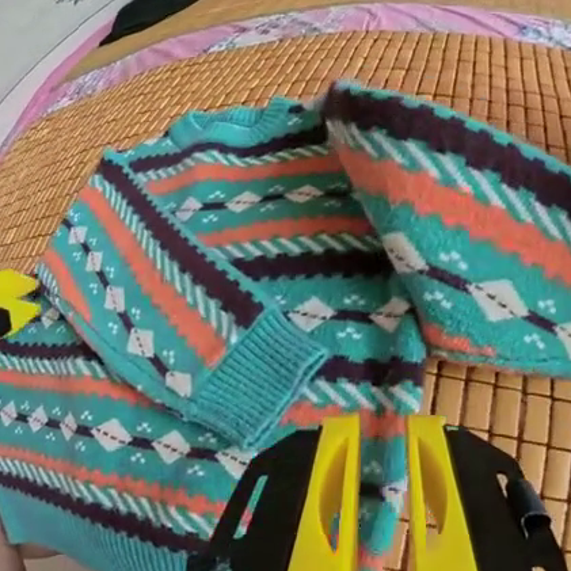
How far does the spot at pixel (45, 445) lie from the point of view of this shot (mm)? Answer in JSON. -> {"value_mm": 390}
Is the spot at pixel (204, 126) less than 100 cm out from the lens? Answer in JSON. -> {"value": true}
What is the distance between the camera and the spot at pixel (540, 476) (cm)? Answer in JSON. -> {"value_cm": 22.2}
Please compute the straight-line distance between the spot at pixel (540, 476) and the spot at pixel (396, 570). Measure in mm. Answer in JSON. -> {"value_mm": 141}
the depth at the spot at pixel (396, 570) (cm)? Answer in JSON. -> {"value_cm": 22.4}
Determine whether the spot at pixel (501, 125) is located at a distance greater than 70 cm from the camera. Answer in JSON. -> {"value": false}
